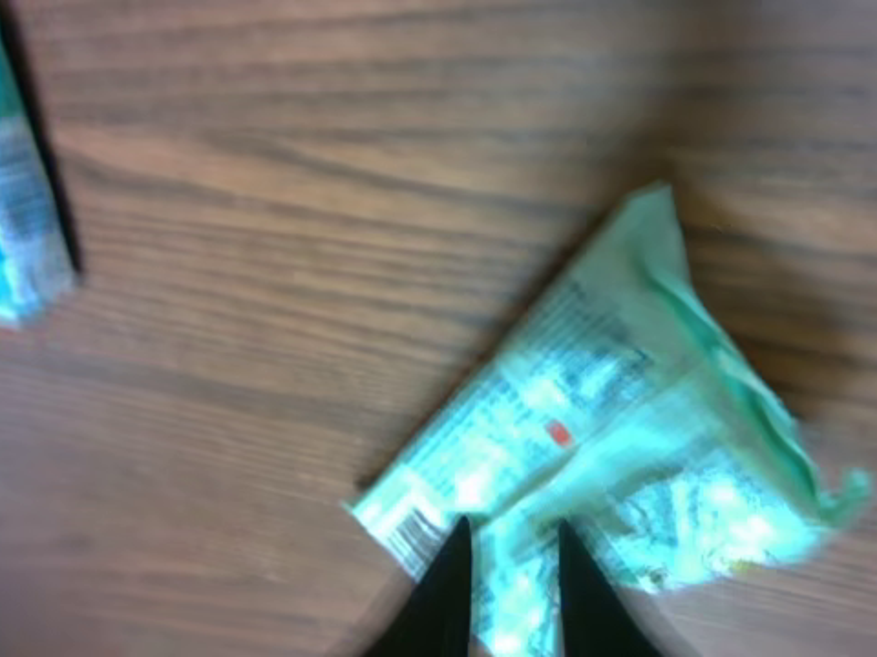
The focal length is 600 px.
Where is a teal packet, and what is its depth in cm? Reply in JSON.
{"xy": [620, 427], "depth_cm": 11.9}
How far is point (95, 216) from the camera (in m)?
0.157
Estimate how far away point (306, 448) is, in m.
0.181
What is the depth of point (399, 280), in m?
0.145
